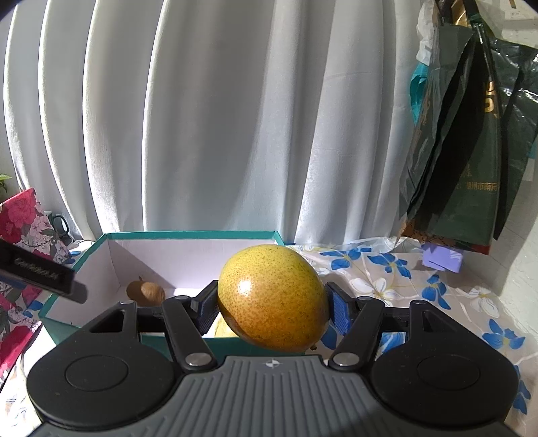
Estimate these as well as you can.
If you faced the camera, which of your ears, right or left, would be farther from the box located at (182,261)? Left
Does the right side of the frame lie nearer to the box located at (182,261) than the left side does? No
